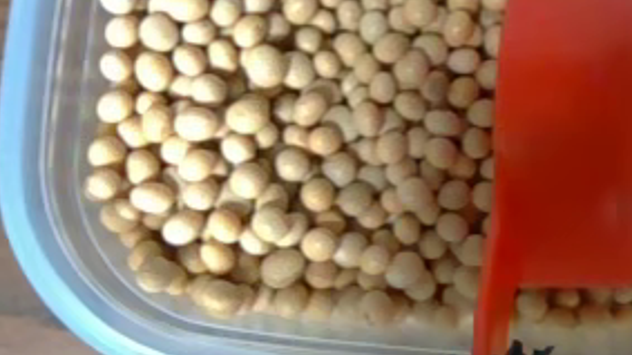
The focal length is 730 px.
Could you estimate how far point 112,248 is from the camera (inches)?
Roughly 5.5 inches.
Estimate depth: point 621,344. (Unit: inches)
Depth: 5.2 inches.
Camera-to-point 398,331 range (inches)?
The depth is 5.5 inches.
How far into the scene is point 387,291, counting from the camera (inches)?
Looks like 5.7 inches.
